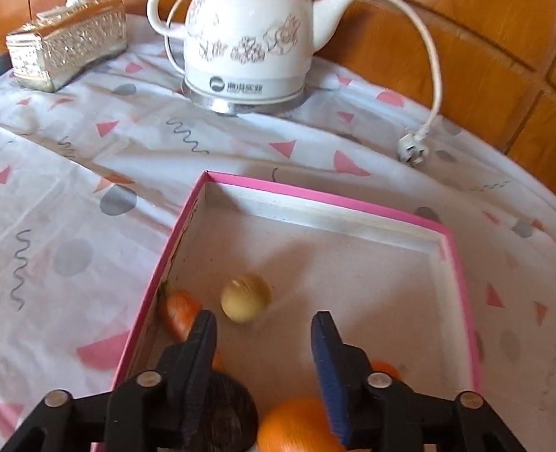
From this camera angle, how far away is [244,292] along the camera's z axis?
0.524 ft

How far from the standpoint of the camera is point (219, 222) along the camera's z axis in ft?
0.702

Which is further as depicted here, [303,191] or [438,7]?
[438,7]

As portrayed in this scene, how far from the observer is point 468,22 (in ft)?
0.912

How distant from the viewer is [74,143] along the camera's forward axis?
0.254m

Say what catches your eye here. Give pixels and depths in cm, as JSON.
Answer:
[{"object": "yellowish round fruit", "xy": [245, 297], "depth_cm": 15.8}, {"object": "small carrot-like fruit", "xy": [179, 311], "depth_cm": 14.8}, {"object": "white teapot", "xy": [249, 32], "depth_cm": 25.9}, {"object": "tissue box", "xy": [67, 43], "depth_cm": 30.2}, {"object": "pink-rimmed box", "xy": [454, 270], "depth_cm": 19.3}, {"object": "dark round fruit", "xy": [224, 417], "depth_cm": 11.2}]

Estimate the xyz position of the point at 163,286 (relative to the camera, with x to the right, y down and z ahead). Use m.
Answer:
(-0.060, 0.032, 0.157)

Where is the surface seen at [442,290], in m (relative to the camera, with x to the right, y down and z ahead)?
(0.118, 0.045, 0.200)

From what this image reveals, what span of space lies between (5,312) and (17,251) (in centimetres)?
5.1

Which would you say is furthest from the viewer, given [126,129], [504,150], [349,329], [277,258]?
[504,150]

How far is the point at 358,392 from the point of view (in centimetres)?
7.2

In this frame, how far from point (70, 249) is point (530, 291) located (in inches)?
16.06

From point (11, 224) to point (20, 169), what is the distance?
0.240 ft

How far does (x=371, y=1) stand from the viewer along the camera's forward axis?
31.8 cm

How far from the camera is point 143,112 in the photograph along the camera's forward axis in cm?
29.8

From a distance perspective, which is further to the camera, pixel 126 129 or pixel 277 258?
pixel 126 129

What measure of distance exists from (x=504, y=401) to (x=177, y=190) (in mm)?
300

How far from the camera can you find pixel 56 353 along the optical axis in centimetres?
13.6
